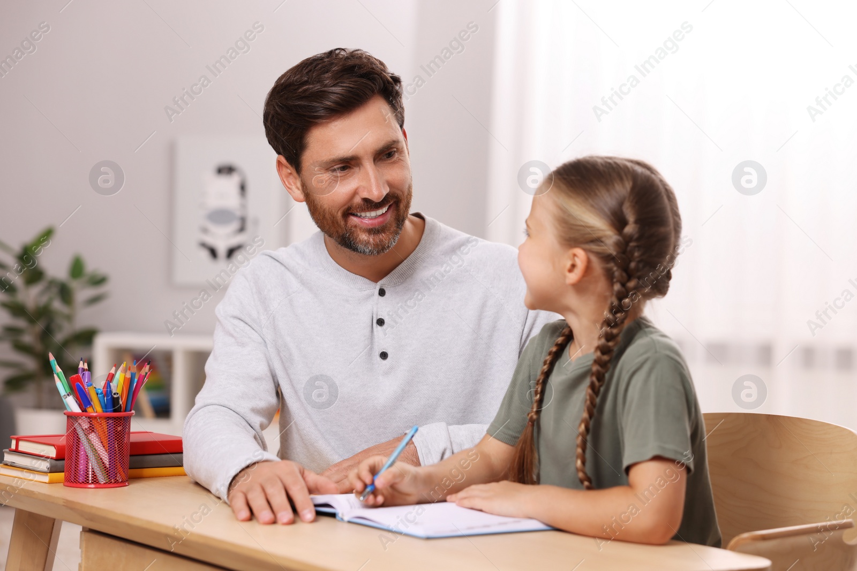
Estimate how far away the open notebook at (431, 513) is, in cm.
235.1
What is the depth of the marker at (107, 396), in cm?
257.7
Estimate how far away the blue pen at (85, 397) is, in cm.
256.2
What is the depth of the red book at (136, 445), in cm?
265.4
